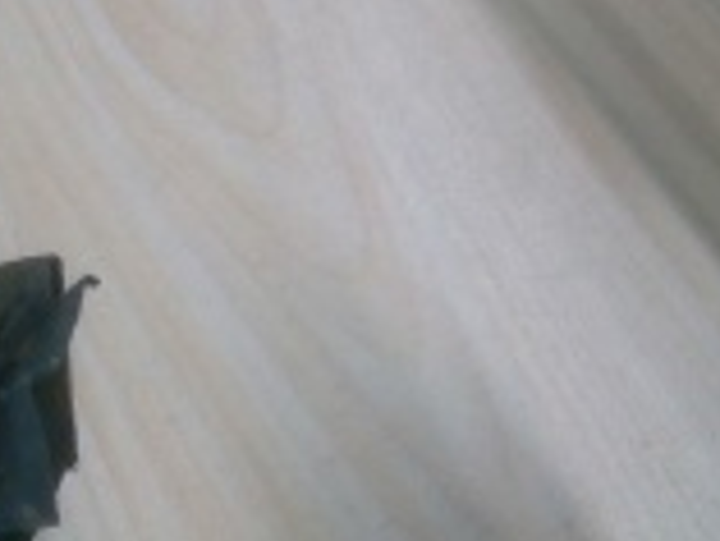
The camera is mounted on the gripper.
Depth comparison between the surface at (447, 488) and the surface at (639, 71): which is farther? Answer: The surface at (639, 71)
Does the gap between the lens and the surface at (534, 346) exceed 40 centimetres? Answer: No
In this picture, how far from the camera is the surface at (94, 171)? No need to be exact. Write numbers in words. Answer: Sixteen centimetres
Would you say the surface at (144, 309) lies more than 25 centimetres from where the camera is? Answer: No
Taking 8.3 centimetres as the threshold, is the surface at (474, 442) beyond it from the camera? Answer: Yes
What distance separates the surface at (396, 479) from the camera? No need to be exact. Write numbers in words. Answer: Fourteen centimetres
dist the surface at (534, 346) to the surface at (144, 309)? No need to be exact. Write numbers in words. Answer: Six centimetres
